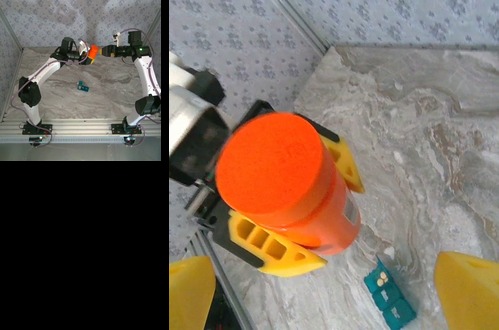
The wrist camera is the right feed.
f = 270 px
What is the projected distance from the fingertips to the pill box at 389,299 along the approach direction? Still 7.9 inches.
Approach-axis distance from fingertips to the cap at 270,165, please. That'd be 1.3 inches.
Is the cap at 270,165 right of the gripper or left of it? Left.
